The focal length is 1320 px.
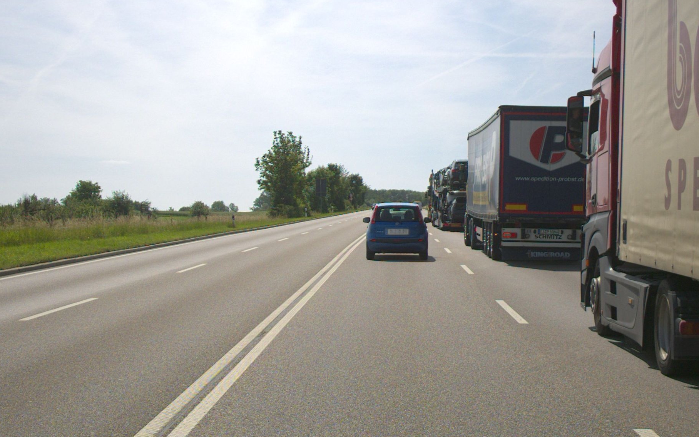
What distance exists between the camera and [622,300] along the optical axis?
14182mm

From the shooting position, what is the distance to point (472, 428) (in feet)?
29.8

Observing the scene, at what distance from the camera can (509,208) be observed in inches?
1280

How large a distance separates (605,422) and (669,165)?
129 inches

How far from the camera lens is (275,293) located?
22.1 meters

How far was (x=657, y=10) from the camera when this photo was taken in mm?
12508

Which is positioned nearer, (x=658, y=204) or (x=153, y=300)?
(x=658, y=204)

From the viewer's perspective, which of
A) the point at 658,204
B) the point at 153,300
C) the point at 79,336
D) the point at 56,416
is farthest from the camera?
the point at 153,300

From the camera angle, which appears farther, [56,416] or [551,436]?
[56,416]

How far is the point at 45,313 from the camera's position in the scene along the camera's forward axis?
1814 centimetres

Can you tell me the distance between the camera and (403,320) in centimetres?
1728

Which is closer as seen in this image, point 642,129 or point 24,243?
point 642,129

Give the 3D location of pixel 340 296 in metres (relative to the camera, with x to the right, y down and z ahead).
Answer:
(-0.14, 1.27, 21.72)

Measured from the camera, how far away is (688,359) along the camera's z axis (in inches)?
453

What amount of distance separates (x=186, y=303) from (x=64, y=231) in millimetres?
20426

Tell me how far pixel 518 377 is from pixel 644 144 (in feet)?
9.58

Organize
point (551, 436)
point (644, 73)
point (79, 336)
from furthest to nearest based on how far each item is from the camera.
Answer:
point (79, 336), point (644, 73), point (551, 436)

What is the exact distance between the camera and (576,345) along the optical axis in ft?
47.7

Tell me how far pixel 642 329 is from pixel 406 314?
5.43 metres

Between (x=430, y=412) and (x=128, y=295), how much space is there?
41.9ft

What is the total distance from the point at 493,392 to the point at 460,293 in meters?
11.5

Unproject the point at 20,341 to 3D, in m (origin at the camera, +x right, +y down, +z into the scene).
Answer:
(-3.63, 1.35, 14.54)

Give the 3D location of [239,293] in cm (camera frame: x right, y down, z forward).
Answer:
(-183, 125, 2203)
